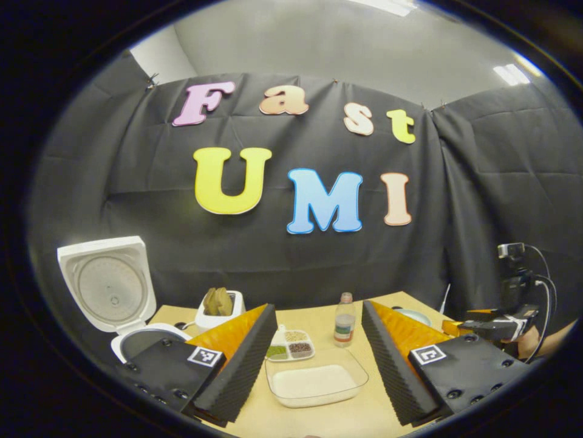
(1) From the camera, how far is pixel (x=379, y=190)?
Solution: 0.892 m
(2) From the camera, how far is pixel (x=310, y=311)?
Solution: 0.760 m
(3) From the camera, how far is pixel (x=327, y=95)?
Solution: 0.846 m
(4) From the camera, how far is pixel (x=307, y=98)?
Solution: 0.838 m
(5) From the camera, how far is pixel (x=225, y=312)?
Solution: 0.502 m
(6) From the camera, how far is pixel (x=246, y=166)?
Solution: 0.822 m
